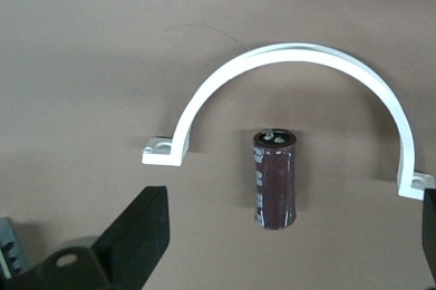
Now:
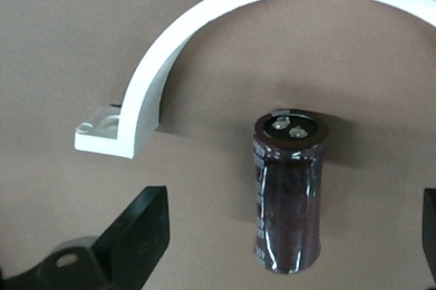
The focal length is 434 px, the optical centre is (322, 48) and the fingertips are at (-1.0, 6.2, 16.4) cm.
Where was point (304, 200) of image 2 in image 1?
[286, 180]
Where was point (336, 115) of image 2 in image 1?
[299, 130]
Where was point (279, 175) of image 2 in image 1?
[270, 165]
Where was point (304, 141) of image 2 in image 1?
[283, 144]
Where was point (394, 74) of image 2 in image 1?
[332, 103]
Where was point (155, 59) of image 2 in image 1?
[194, 105]
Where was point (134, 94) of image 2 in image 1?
[182, 126]
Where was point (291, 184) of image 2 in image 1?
[278, 170]
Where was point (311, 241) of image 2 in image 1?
[291, 206]
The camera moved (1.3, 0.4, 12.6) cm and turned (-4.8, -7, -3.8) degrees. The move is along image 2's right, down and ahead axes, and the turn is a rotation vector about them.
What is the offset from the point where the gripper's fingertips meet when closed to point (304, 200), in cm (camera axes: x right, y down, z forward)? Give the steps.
Same point in image 1: (286, 180)
Lens distortion: small
With the camera's turn undone = (286, 180) rotated by (4.8, 7, 3.8) degrees = (332, 140)
Disparity in y = 140 − 200 = -60 px
Pixels from centre = 140 − 48 = 92 px
Depth = (focal length × move down − pixels from centre × move ahead) ÷ disparity = (434 × 0.4 − 92 × 12.6) ÷ (-60) = (173.6 − 1159.2) ÷ (-60) = -985.6 ÷ (-60) = 16.4 cm
Right of the camera = (x − centre x) × depth ÷ focal length = (304 − 322) × 16.4 ÷ 434 = -0.7 cm
Down from the camera = (y − centre y) × depth ÷ focal length = (200 − 48) × 16.4 ÷ 434 = 5.7 cm
From the fingertips = (right, down, depth) − fingertips = (-0.7, 5.7, 16.4) − (-1.0, 6.2, 16.4) = (0.3, -0.5, 0.0) cm
Between the fingers? yes
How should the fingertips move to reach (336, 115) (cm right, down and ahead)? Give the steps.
Same point in image 1: (299, 130)
Lens distortion: small
With the camera's turn undone = (299, 130) rotated by (4.8, 7, 3.8) degrees = (348, 93)
Disparity in y = 93 − 115 = -22 px
Pixels from centre = 93 − 48 = 45 px
Depth = (focal length × move down − pixels from centre × move ahead) ÷ disparity = (434 × 0.4 − 45 × 12.6) ÷ (-22) = (173.6 − 567) ÷ (-22) = -393.4 ÷ (-22) = 17.9 cm
Right of the camera = (x − centre x) × depth ÷ focal length = (336 − 322) × 17.9 ÷ 434 = 0.6 cm
Down from the camera = (y − centre y) × depth ÷ focal length = (115 − 48) × 17.9 ÷ 434 = 2.8 cm
From the fingertips = (right, down, depth) − fingertips = (0.6, 2.8, 17.9) − (-1.0, 6.2, 16.4) = (1.6, -3.4, 1.5) cm
Between the fingers? no
